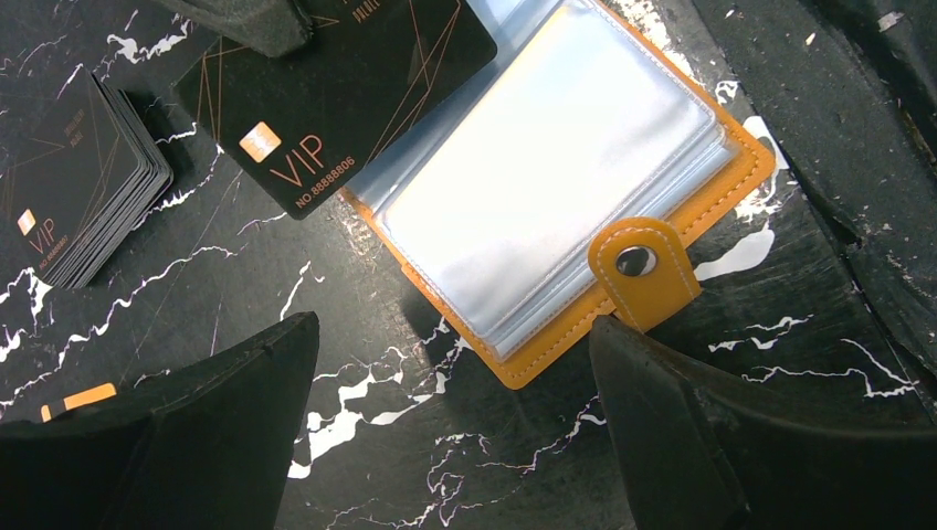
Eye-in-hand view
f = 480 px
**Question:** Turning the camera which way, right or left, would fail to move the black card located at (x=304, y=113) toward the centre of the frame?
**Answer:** right

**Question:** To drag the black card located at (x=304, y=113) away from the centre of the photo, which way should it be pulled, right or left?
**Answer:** left

